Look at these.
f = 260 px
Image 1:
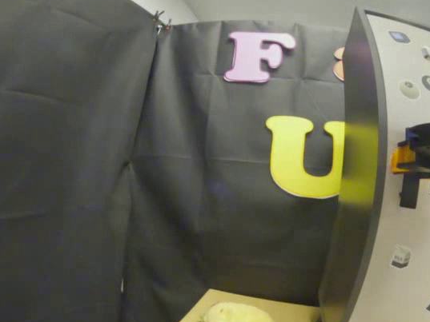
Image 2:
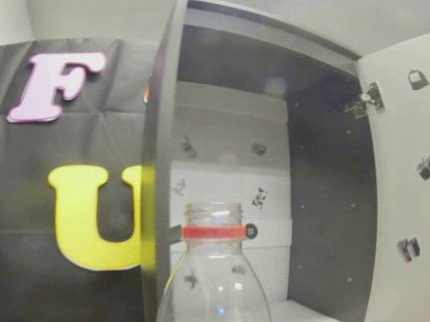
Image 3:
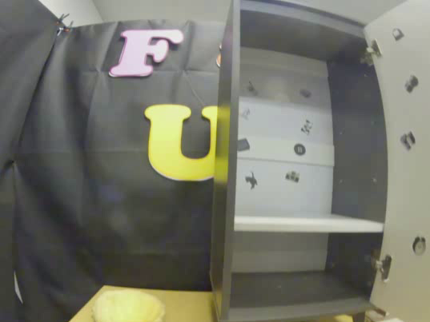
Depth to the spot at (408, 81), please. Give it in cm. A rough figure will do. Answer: 46 cm
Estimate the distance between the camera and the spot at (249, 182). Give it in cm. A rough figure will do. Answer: 77 cm
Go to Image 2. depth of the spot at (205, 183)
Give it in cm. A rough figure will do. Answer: 60 cm
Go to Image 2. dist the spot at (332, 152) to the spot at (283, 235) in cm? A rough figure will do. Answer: 28 cm
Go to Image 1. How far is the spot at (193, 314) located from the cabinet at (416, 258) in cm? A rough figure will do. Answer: 71 cm
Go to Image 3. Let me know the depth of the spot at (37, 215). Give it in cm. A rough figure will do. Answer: 82 cm
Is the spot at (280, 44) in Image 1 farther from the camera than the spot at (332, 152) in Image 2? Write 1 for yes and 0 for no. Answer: 1
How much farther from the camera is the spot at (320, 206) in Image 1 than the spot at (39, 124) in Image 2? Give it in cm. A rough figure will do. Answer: 17 cm
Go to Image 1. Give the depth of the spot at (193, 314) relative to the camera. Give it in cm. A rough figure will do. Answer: 71 cm
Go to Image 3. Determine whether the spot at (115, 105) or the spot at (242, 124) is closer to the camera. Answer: the spot at (242, 124)
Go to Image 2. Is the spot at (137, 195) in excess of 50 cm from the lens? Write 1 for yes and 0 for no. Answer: 1
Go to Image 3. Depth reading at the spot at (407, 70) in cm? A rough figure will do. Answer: 46 cm
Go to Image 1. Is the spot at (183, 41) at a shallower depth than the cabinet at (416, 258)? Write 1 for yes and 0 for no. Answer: 0
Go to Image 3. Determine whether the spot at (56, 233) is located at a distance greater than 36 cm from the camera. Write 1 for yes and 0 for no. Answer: 1
